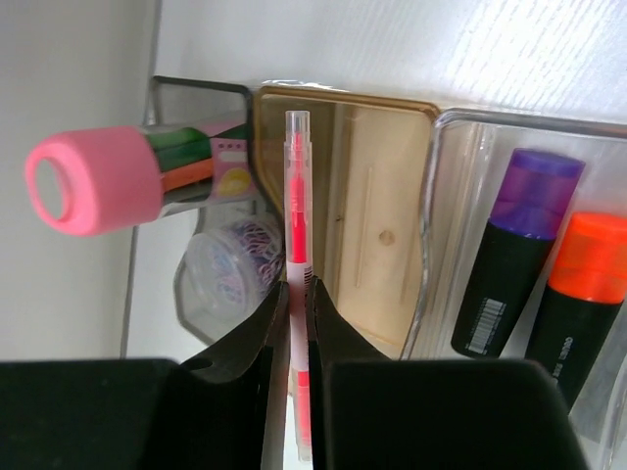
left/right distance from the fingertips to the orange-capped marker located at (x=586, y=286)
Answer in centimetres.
11.4 right
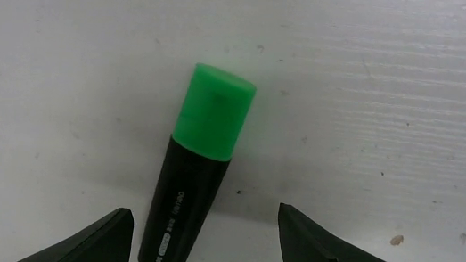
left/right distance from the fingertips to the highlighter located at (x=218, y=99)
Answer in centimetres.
0.6 right
